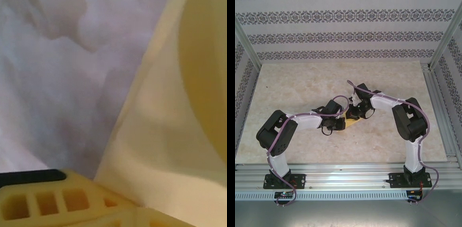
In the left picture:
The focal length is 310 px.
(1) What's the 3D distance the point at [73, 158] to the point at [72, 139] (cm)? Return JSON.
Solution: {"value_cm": 1.1}
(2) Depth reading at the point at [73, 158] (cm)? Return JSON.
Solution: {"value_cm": 15.9}
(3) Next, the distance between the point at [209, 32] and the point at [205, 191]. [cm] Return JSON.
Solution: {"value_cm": 5.3}
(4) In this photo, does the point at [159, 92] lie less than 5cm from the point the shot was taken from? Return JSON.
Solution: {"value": false}
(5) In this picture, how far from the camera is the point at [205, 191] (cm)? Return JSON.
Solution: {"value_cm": 10.5}
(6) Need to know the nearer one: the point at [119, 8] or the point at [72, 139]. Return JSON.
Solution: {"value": "point at [119, 8]"}
